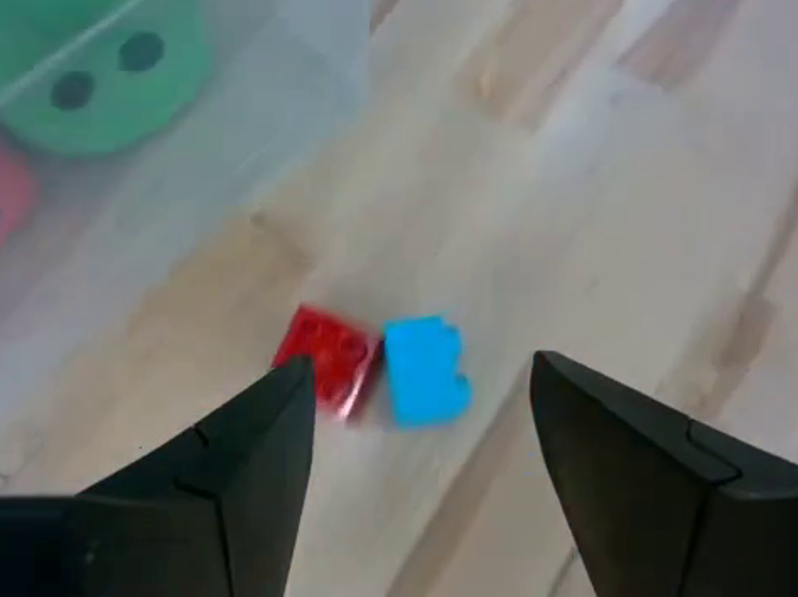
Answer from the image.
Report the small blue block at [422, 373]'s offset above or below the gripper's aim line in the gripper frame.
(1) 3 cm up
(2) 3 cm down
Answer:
2
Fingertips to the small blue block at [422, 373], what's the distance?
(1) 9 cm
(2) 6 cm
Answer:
2
